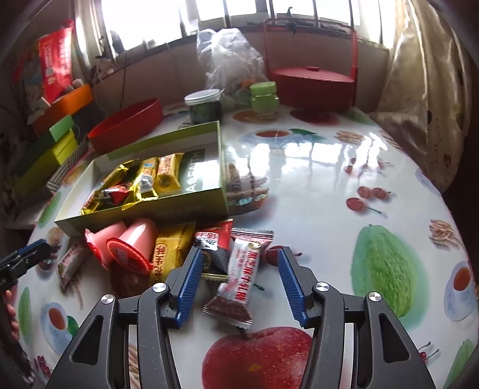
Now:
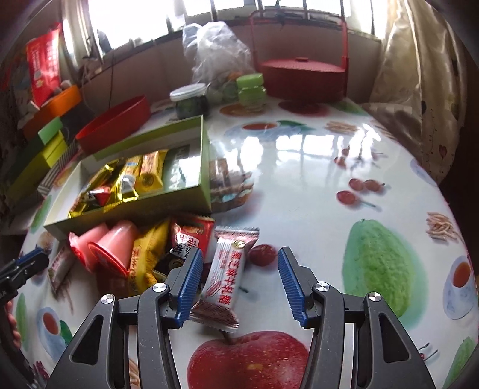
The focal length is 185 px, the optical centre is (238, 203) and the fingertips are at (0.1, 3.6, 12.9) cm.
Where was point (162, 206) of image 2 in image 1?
[180, 206]
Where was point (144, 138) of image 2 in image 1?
[159, 140]
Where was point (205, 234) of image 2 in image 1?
[223, 234]
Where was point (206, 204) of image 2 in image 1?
[224, 207]
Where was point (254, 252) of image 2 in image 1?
[270, 253]
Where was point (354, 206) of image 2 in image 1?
[362, 212]
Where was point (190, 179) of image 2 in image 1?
[207, 182]
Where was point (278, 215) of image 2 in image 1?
[292, 219]
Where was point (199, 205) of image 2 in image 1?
[217, 207]
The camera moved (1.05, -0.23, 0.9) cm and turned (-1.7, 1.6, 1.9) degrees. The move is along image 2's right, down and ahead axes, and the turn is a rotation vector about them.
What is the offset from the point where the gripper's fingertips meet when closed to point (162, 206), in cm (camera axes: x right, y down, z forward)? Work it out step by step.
In image 1: (180, 206)
Lens distortion: too large to triangulate
Estimated depth ≈ 14.7 cm
Right of the camera ≈ -6.5 cm
Down from the camera ≈ 0.2 cm
Offset = (right, down, depth) - fingertips = (-6.5, 0.2, 14.7) - (0.1, 3.6, 12.9) = (-6.6, -3.4, 1.8) cm
Between the fingers? no
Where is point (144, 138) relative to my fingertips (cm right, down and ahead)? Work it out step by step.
In image 1: (159, 140)
Lens distortion: too large to triangulate
Estimated depth ≈ 24.1 cm
Right of the camera ≈ -14.3 cm
Down from the camera ≈ -9.9 cm
Offset = (right, down, depth) - fingertips = (-14.3, -9.9, 24.1) - (0.1, 3.6, 12.9) = (-14.4, -13.5, 11.2) cm
Between the fingers? no
